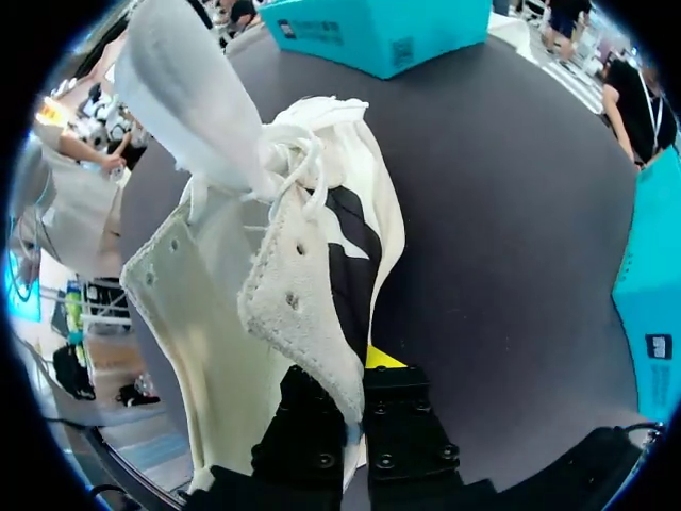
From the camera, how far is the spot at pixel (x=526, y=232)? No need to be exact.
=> 17 cm
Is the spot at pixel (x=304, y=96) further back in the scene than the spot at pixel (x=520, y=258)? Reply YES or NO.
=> YES
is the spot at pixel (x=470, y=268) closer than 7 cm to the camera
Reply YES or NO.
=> NO
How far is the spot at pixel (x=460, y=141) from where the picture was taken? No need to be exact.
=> 20 cm
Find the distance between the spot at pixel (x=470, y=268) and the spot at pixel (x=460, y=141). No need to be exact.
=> 14 cm
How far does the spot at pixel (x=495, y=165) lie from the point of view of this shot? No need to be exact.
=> 19 cm
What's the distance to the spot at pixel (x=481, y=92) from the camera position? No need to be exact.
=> 20 cm
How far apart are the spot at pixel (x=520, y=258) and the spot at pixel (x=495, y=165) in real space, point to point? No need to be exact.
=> 10 cm
